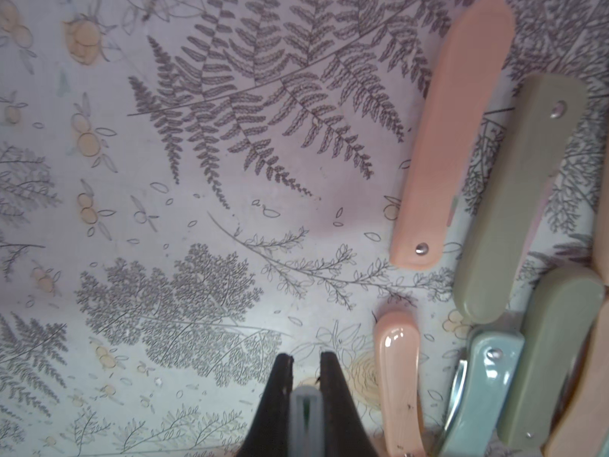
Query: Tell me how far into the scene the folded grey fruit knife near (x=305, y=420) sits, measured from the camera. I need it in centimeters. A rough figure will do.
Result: 7
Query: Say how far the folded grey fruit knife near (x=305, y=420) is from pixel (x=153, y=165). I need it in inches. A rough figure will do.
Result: 5
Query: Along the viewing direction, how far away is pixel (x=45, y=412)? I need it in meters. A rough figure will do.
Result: 0.19
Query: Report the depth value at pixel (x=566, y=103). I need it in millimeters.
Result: 92
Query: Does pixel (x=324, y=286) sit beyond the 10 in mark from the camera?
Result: No.
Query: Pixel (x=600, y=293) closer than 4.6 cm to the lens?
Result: No.
